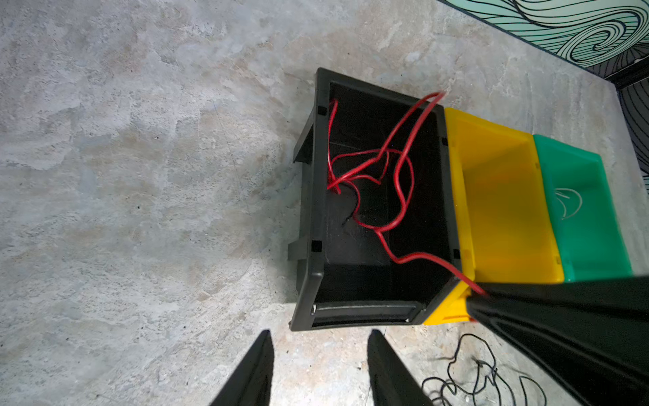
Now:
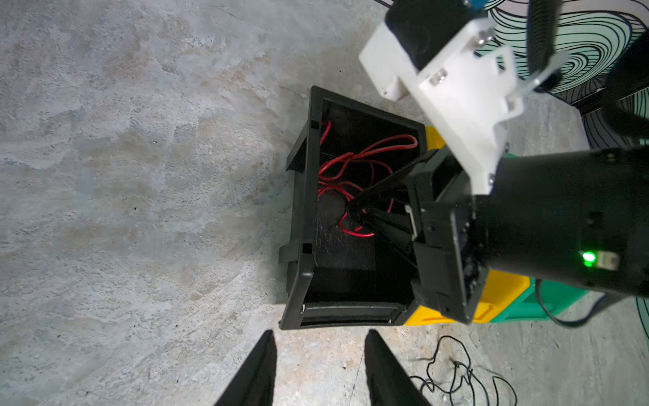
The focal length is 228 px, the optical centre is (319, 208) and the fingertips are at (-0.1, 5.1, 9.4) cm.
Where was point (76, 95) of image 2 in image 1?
[75, 91]
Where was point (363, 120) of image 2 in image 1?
[374, 105]
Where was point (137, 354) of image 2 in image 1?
[145, 357]
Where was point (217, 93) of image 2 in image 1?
[219, 83]
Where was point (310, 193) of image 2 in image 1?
[319, 185]
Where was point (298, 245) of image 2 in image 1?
[306, 243]
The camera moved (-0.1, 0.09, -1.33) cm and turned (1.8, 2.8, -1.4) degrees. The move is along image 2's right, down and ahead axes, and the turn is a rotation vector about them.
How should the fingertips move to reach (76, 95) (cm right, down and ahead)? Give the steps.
In image 1: (75, 91)
Lens distortion: small
Corrected for the turn = (75, 91) rotated by (-1.8, -2.8, 1.4) degrees = (57, 87)
Shift in x = 57 - 76 = -19 px
Pixels from centre = 57 - 319 = -262 px
Depth = (focal length * move right - pixels from centre * move ahead) / shift = (228 * (-0.1) - (-262) * (-1.33)) / (-19) = (-22.8 - 348.46) / (-19) = -371.26 / (-19) = 19.5 cm
Right of the camera ≈ -20.9 cm
Down from the camera ≈ -9.1 cm
Offset = (right, down, depth) - fingertips = (-20.9, -9.1, 19.5) - (-0.1, 5.1, 9.4) = (-20.8, -14.2, 10.1) cm
Would the fingertips close on that exact spot? no
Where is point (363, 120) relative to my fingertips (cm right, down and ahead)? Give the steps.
In image 1: (374, 105)
Lens distortion: small
Corrected for the turn = (374, 105) rotated by (-1.8, -2.8, 1.4) degrees = (364, 116)
Shift in y = 116 - 120 = -4 px, too small to triangulate
Estimated depth ≈ 21.1 cm
Right of the camera ≈ 4.0 cm
Down from the camera ≈ -7.6 cm
Offset = (right, down, depth) - fingertips = (4.0, -7.6, 21.1) - (-0.1, 5.1, 9.4) = (4.1, -12.7, 11.7) cm
Would the fingertips close on that exact spot? no
